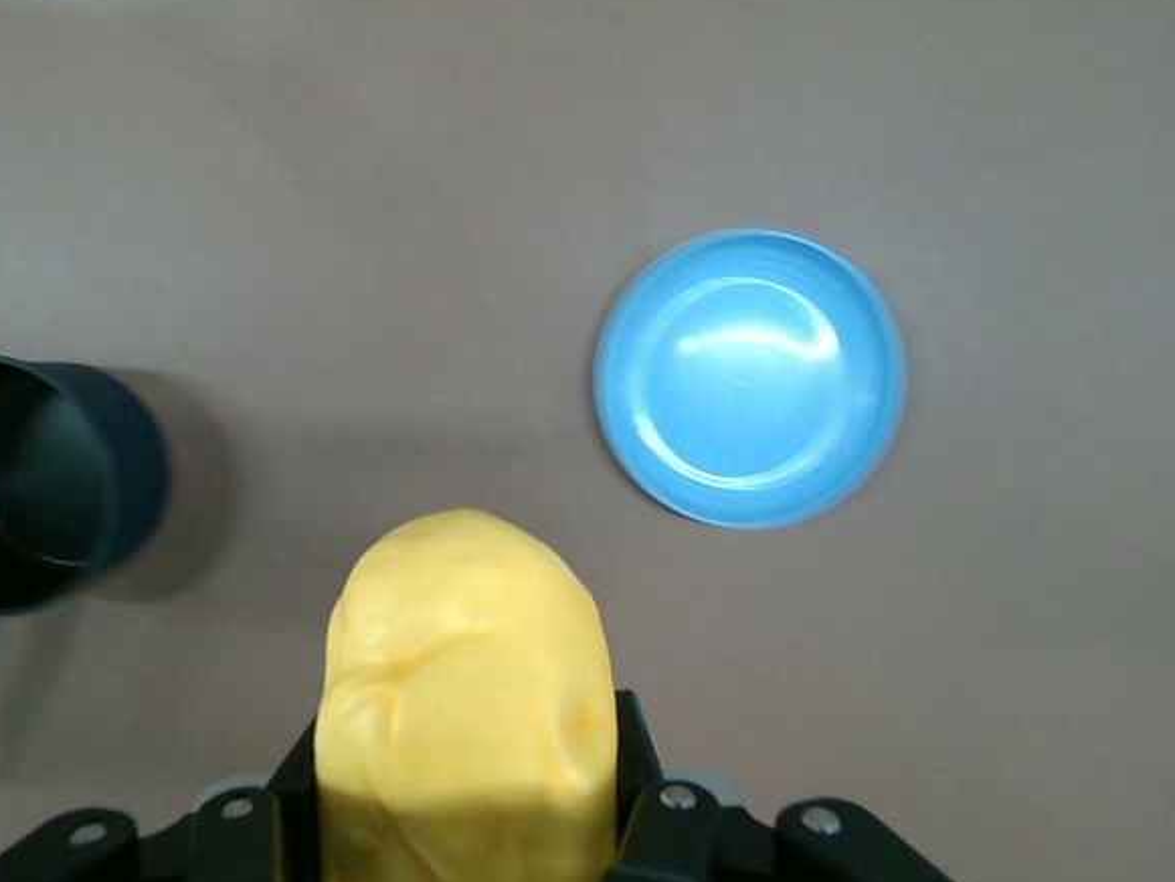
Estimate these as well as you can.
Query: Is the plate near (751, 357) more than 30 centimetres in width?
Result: no
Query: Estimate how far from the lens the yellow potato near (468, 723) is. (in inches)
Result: 4.5 inches from the camera.
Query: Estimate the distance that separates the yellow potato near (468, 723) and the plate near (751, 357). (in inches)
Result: About 18.0 inches.
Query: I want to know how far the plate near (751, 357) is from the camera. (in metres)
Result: I'd estimate 0.533 metres.
